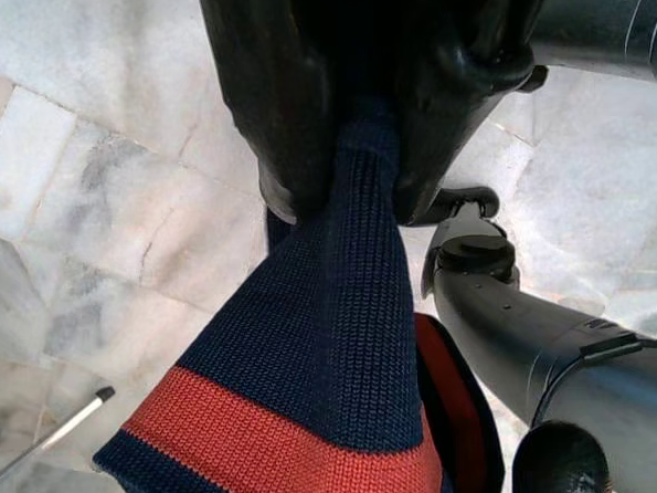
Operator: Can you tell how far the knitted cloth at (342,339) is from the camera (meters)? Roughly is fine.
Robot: around 0.07 meters
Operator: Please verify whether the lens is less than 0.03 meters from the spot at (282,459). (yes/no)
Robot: no
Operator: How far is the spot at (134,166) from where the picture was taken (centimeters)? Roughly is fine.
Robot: around 75 centimeters
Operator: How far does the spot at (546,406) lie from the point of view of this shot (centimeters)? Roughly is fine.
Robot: around 26 centimeters
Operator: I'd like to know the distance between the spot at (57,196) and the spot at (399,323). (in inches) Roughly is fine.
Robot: around 34 inches
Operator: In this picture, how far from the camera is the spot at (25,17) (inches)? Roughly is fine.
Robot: around 26 inches
